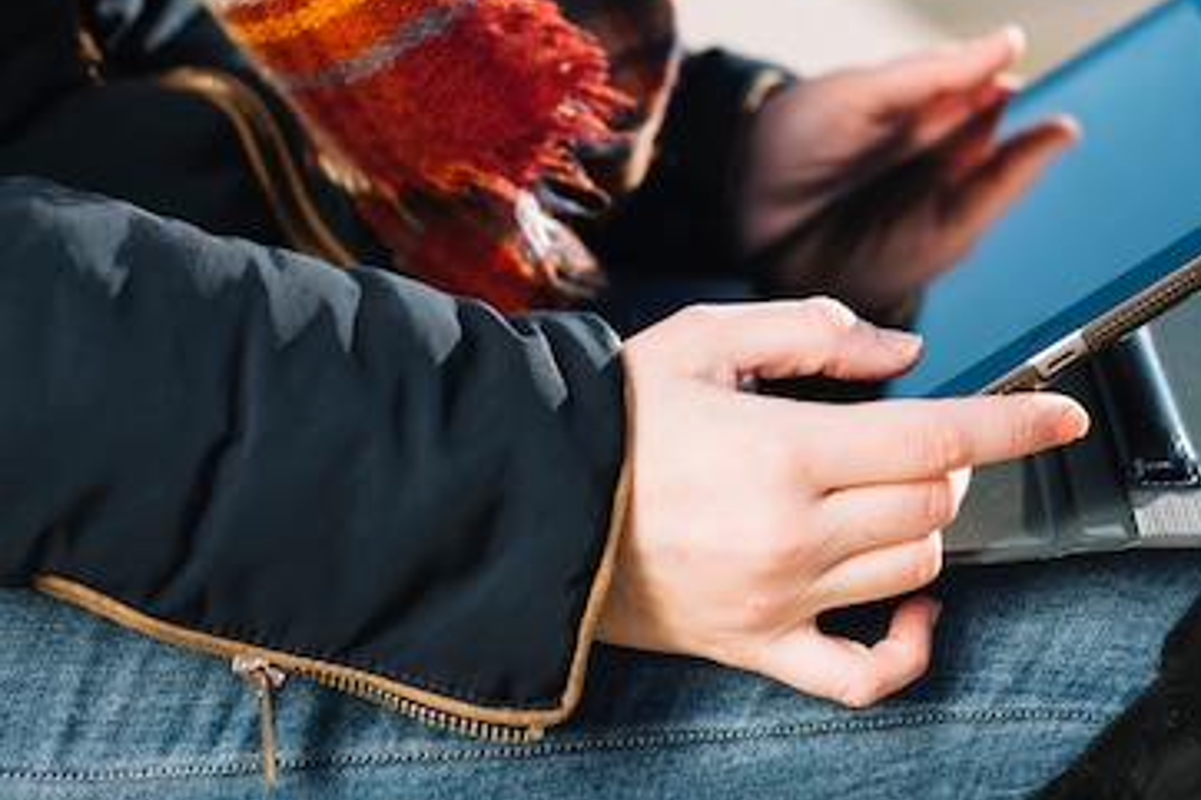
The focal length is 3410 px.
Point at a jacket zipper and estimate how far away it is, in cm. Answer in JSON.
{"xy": [316, 675], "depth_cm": 105.5}
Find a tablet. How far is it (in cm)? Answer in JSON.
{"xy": [1132, 194], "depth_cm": 125.6}
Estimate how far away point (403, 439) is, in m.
1.049
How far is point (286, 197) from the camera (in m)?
1.242
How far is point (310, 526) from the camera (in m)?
1.040
